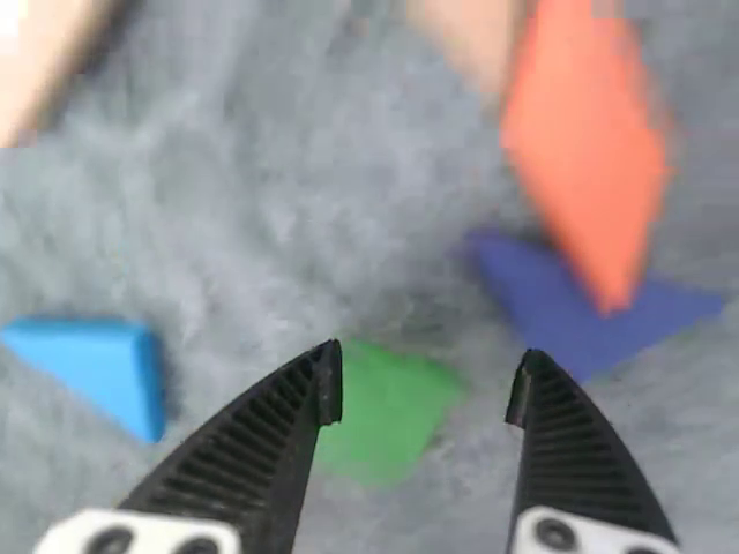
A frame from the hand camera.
what depth is the point at [546, 411] at 4 inches.
What depth does the camera see the point at [283, 441] at? 4 inches.
I want to know how far the point at [377, 263] is from the camera. 5 inches.
How far from the camera would you say the point at [137, 177] is? 5 inches.
From the camera, how far is the point at [201, 510]? 3 inches.
What depth does the camera see the point at [158, 28] at? 4 inches.
Distance between the point at [283, 441] and the point at [158, 28] please 4 inches.
